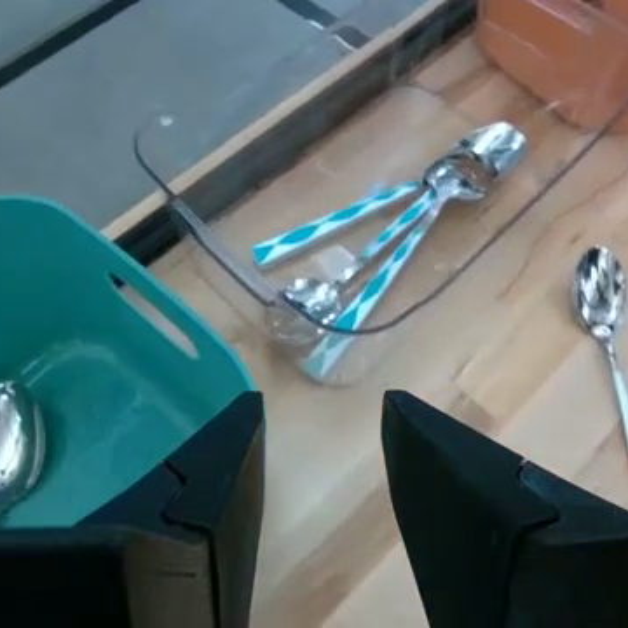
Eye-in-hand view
Side offset from my fingertips to the spoon at pixel (9, 435)?
(A) 0.15 metres left (B) 0.15 metres right
=> (A) 0.15 metres left
How far would the fingers have to move in a straight line to touch the teal bin at pixel (40, 323)?
(A) 0.53 metres (B) 1.09 metres (C) 0.25 metres
=> (C) 0.25 metres
Would moving the gripper 0.08 metres in its pointing direction leave it still before the spoon at pixel (9, 435)?
(A) Yes (B) No
=> (A) Yes
Gripper vs the spoon at pixel (9, 435) in the camera picture: move up or move down to point straight at it?
(A) up (B) down
=> (B) down
